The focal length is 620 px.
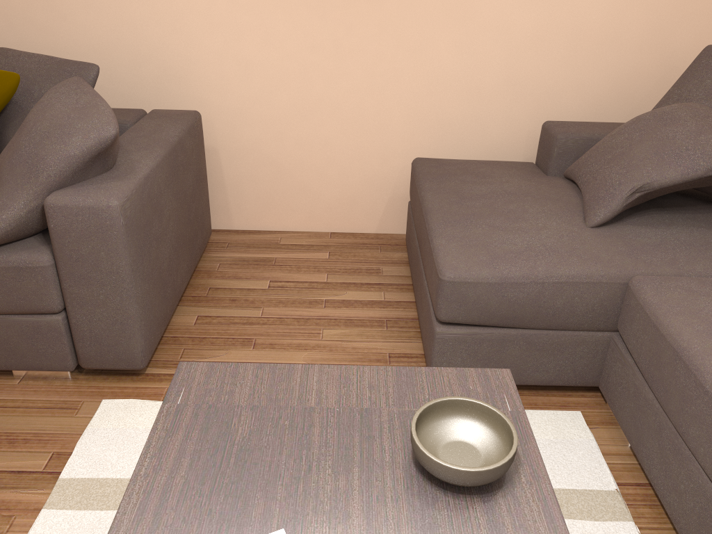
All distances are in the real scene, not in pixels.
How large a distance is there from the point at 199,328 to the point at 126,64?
1501 mm

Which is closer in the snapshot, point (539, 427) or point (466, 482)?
point (466, 482)

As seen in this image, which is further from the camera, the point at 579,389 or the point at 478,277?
the point at 579,389

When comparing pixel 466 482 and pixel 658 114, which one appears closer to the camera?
pixel 466 482

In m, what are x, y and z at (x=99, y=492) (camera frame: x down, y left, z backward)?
(0.70, 0.79, -1.90)

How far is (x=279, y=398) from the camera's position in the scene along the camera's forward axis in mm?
1473

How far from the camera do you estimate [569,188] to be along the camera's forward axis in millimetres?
2744

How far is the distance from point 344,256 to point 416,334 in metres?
0.81

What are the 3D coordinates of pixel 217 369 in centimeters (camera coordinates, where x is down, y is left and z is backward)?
(26, 35, -156)

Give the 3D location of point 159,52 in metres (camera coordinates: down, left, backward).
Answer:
(-1.11, 1.01, -3.18)

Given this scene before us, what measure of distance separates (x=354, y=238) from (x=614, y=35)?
5.68 feet

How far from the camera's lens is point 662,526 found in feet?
6.09

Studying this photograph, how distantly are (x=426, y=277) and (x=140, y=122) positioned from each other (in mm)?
1532

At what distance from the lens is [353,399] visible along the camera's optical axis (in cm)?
148

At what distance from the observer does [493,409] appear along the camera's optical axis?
4.39 feet

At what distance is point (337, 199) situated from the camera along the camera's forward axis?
3.56m

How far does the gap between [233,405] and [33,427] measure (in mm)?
1116

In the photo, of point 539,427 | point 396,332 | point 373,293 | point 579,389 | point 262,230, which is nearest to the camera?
point 539,427

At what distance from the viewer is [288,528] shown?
1.15 meters

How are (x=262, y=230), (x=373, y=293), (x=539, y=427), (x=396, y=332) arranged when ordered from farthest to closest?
(x=262, y=230)
(x=373, y=293)
(x=396, y=332)
(x=539, y=427)

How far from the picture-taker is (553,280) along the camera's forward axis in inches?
83.8

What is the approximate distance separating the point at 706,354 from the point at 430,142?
2.03 metres

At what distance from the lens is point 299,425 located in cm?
139
